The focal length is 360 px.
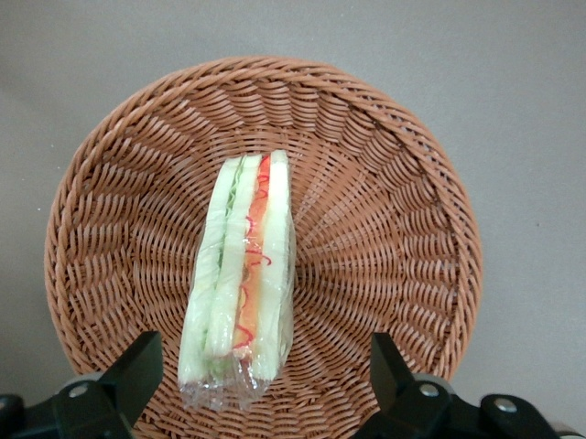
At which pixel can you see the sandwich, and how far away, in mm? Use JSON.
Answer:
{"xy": [244, 284], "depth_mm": 181}

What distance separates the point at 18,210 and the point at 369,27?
313 mm

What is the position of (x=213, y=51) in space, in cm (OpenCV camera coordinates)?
(-6.2, -13.1, 26.7)

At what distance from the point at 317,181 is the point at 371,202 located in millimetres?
44

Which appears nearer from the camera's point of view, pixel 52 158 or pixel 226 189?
pixel 226 189

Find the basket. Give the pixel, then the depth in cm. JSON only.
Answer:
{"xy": [385, 210], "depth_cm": 26.9}

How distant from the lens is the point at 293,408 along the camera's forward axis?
28.4 cm

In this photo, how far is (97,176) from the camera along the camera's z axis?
9.29 inches

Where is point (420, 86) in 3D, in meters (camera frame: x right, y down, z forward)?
(0.096, -0.105, 0.270)

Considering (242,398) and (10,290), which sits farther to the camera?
(10,290)

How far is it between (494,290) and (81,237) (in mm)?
321

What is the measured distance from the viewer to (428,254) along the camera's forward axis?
254 mm

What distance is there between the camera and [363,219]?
269 millimetres

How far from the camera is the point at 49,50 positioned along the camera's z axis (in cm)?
26.8

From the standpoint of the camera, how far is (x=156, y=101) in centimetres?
21.7

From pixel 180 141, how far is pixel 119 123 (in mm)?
46

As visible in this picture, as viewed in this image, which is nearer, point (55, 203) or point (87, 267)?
point (55, 203)

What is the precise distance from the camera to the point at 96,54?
268mm

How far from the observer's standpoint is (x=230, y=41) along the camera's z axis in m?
0.266
